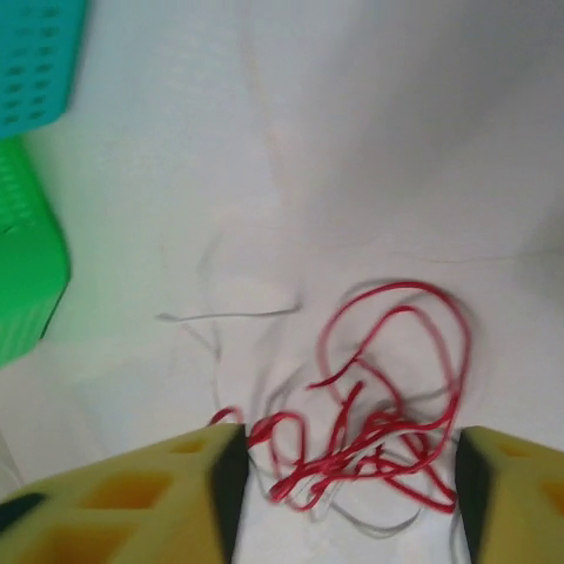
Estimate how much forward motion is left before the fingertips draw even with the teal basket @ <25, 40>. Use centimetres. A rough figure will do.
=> 17
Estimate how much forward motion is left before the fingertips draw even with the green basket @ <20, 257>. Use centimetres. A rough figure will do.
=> 20
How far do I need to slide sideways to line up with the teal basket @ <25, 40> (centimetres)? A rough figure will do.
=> left 15
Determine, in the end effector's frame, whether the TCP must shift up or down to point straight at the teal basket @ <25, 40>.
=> up
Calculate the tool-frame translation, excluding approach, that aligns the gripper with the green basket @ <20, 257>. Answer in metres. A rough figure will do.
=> left 0.22, down 0.05
